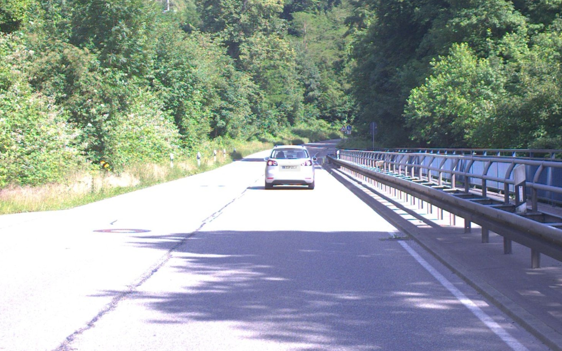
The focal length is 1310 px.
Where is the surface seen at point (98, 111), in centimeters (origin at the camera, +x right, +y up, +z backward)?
(-627, 219, -4512)

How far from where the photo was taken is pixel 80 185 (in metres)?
35.7

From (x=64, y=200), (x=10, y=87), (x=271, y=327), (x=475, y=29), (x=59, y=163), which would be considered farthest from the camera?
(x=475, y=29)

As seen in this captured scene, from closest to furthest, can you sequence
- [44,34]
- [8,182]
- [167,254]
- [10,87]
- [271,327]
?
[271,327] < [167,254] < [8,182] < [10,87] < [44,34]

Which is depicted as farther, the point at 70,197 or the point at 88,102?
the point at 88,102

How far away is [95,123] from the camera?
4506 cm

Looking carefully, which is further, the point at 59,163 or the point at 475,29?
the point at 475,29

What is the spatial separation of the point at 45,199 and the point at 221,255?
15.1 m

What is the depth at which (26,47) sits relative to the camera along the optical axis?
4405 cm

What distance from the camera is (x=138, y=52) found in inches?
1806

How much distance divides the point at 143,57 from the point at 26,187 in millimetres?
16202

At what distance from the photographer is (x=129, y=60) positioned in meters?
45.3

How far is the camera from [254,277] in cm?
1345

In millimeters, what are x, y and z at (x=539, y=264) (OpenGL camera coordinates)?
(2710, -934, -13764)

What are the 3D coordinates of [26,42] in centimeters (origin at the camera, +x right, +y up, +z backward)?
(-856, 444, -4402)

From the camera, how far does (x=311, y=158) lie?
4438 cm

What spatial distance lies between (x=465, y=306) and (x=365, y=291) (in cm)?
131

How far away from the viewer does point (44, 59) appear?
45077 mm

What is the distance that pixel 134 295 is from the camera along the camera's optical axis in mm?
11816

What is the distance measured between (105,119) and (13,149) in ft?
37.9

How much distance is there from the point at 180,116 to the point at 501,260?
6119 cm

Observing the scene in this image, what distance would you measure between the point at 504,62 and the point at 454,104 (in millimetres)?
4112

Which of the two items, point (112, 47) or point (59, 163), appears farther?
point (112, 47)
